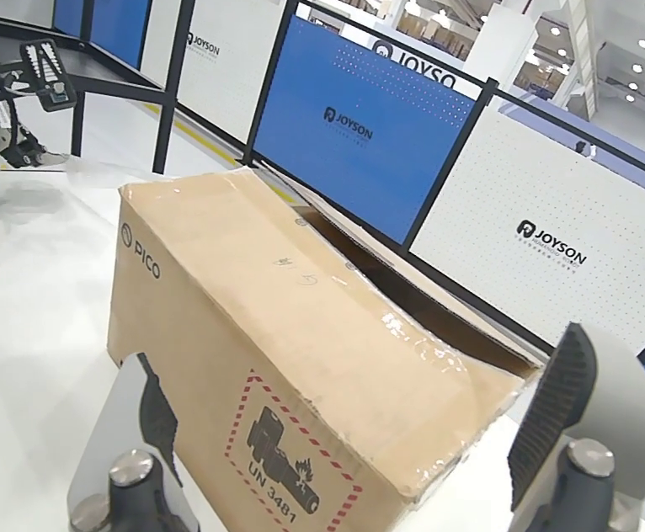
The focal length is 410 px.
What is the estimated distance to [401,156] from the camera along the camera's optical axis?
2605mm

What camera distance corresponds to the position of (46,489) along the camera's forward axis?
0.284 m

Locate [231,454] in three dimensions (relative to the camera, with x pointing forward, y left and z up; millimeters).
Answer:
(273, 64, -131)

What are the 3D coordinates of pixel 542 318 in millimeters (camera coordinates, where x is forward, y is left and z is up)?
(2248, -1268, -333)

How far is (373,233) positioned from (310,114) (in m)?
0.929

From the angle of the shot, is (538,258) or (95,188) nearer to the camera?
(95,188)

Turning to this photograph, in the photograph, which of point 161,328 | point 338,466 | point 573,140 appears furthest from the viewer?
point 573,140

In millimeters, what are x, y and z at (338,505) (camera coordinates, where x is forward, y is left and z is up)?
(206, -6, -131)

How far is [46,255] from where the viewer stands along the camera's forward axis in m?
0.506

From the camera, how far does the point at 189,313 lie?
0.915 feet

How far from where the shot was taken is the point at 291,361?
229 millimetres

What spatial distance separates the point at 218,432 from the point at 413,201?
2.464 m

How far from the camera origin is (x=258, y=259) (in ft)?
0.974

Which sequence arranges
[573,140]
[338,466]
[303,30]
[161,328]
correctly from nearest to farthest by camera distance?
1. [338,466]
2. [161,328]
3. [573,140]
4. [303,30]

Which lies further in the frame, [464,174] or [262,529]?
[464,174]

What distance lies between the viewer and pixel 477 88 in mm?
2440

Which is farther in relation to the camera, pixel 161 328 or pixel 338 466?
pixel 161 328

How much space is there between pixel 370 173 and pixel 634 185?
4.973 ft

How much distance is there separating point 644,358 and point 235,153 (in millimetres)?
3045

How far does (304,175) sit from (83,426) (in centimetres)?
283.0

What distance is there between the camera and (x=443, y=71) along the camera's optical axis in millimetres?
2491

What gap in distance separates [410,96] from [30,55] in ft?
7.645

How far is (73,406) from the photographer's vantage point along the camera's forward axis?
1.138 feet
